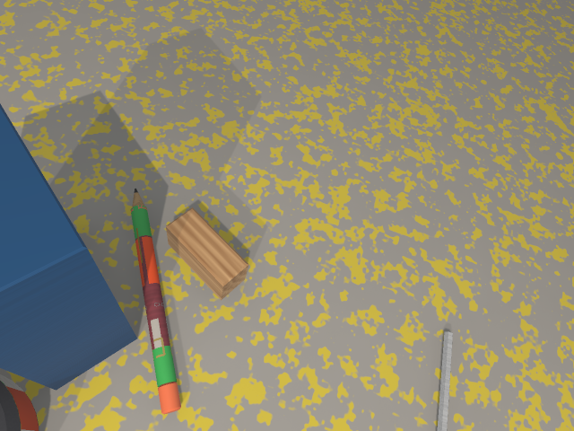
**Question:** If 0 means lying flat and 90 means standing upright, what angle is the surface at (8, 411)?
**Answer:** 44 deg

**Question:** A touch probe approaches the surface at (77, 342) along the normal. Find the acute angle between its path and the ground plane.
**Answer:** 0 deg

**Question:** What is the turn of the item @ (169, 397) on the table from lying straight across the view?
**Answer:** 73 deg

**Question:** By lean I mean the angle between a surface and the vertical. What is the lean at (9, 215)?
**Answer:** 90 deg

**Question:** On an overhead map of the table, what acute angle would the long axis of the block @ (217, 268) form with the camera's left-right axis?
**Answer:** 44 deg

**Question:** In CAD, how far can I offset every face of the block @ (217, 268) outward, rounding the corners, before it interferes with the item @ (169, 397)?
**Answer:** 1.0 centimeters

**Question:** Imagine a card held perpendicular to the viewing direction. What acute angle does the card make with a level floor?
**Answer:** 31 deg

